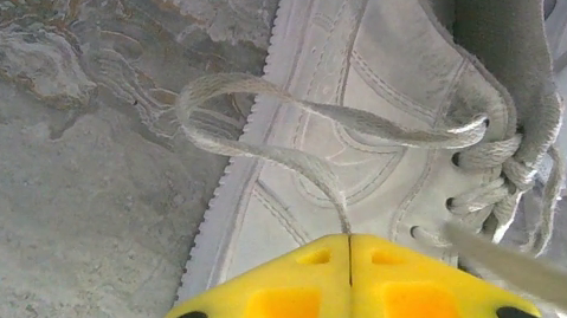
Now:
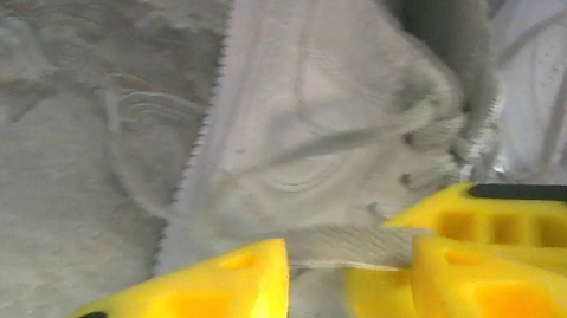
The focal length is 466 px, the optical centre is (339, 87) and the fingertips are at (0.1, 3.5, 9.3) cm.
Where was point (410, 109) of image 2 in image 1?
[459, 127]
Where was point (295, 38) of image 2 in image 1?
[341, 46]
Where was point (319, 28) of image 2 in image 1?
[366, 37]
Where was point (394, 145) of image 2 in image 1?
[441, 165]
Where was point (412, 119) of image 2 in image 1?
[461, 138]
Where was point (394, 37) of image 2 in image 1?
[446, 49]
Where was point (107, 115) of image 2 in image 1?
[144, 131]
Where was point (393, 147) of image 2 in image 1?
[439, 166]
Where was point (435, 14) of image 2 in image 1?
[488, 29]
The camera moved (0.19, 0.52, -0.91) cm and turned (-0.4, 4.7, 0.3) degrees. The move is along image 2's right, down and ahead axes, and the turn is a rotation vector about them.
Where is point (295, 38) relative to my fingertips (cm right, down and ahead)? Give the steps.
Match in image 1: (341, 46)
Lens distortion: small
Corrected for the turn = (341, 46) rotated by (0.4, -4.7, -0.3) degrees = (302, 43)
Shift in x = 302 - 295 = 7 px, too small to triangulate
Depth by eye: about 16.5 cm
Right of the camera = (x - centre x) * depth / focal length = (295 - 339) * 16.5 / 466 = -1.6 cm
Down from the camera = (y - centre y) * depth / focal length = (38 - 87) * 16.5 / 466 = -1.7 cm
From the fingertips = (right, down, depth) - fingertips = (-1.6, -1.7, 16.5) - (0.1, 3.5, 9.3) = (-1.7, -5.2, 7.2) cm
Between the fingers? no
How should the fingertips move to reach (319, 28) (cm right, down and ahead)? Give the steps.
Match in image 1: (366, 37)
Lens distortion: small
Corrected for the turn = (366, 37) rotated by (0.4, -4.7, -0.3) degrees = (327, 34)
Shift in x = 327 - 319 = 8 px, too small to triangulate
Depth by eye: about 16.0 cm
Right of the camera = (x - centre x) * depth / focal length = (319 - 339) * 16.0 / 466 = -0.7 cm
Down from the camera = (y - centre y) * depth / focal length = (28 - 87) * 16.0 / 466 = -2.0 cm
From the fingertips = (right, down, depth) - fingertips = (-0.7, -2.0, 16.0) - (0.1, 3.5, 9.3) = (-0.8, -5.5, 6.7) cm
Between the fingers? no
